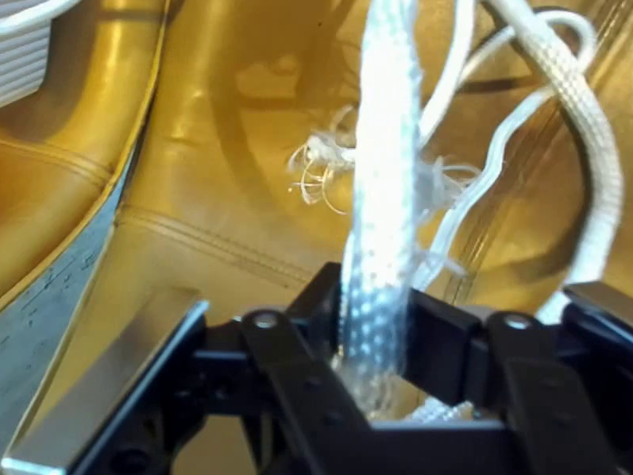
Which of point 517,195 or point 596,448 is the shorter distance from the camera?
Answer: Point 596,448
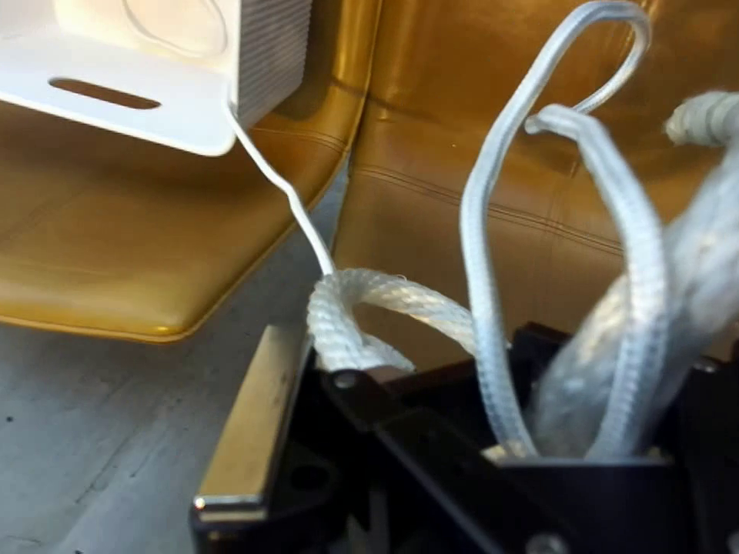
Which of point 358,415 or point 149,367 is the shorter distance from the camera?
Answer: Point 358,415
